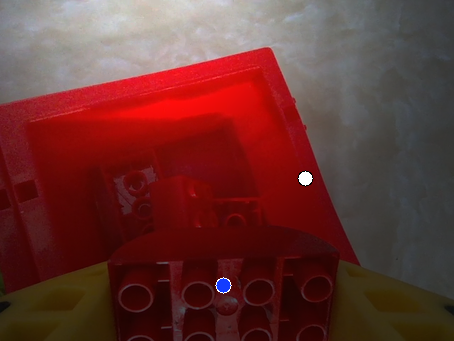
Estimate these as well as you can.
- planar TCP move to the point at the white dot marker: right 0.036 meters and up 0.015 meters
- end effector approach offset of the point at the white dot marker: 0.042 meters
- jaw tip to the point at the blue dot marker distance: 0.023 meters
